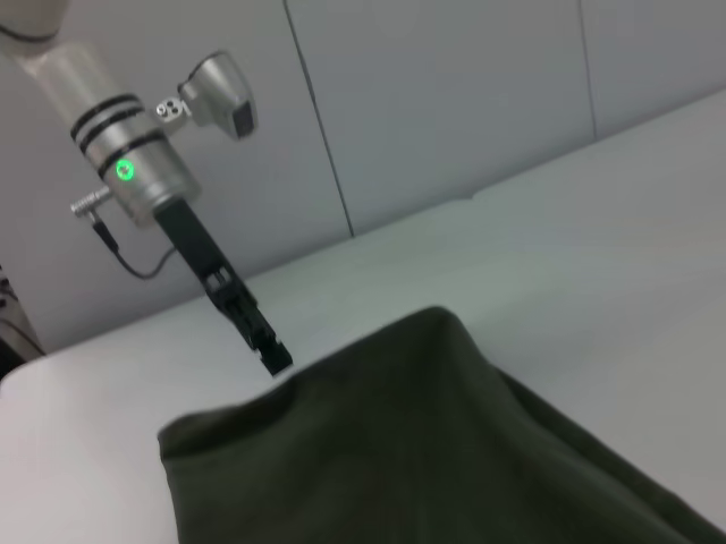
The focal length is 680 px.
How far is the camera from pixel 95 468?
1.705 feet

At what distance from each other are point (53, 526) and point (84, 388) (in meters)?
0.198

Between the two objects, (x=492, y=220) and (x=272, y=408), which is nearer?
(x=272, y=408)

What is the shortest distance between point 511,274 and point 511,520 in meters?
0.305

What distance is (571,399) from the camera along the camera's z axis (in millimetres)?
443

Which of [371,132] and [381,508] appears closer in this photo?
[381,508]

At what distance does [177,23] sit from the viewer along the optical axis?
0.777 metres

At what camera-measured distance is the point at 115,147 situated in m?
0.424

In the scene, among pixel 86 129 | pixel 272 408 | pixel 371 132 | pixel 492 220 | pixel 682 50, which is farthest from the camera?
pixel 682 50

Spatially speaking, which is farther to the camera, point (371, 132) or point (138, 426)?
point (371, 132)

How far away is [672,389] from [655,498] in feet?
0.320

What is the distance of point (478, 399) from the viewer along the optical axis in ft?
1.506

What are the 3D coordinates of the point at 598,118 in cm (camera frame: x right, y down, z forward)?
(32.9, -22.6, 99.7)

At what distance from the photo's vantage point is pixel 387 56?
0.866 m

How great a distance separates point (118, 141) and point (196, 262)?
88 mm

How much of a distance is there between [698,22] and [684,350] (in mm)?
739

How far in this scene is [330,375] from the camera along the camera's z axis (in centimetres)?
52.0

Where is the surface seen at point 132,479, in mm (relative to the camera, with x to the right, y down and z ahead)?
(-169, 146, 494)

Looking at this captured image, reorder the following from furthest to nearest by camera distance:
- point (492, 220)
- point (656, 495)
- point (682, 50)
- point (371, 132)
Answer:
point (682, 50), point (371, 132), point (492, 220), point (656, 495)

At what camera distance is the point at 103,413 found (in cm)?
59.5

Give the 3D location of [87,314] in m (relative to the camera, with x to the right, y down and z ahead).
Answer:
(-0.340, 0.048, 0.835)

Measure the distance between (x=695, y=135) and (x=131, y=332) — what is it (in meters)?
0.693

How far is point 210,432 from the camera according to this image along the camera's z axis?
0.505m
